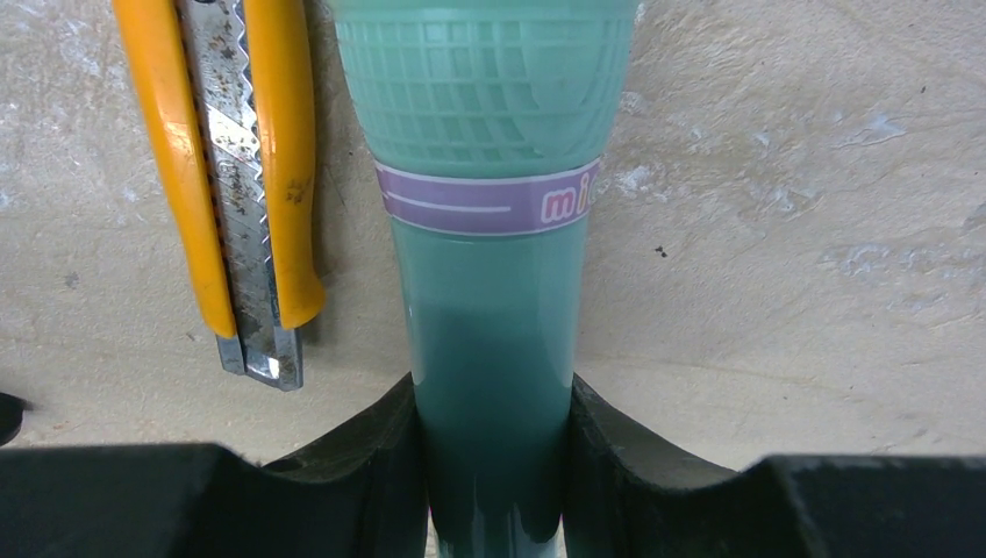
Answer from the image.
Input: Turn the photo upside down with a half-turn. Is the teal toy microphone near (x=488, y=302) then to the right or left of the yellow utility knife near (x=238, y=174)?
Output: left
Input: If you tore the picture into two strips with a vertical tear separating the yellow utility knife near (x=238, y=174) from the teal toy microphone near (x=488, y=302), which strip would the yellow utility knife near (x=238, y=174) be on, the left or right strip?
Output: left
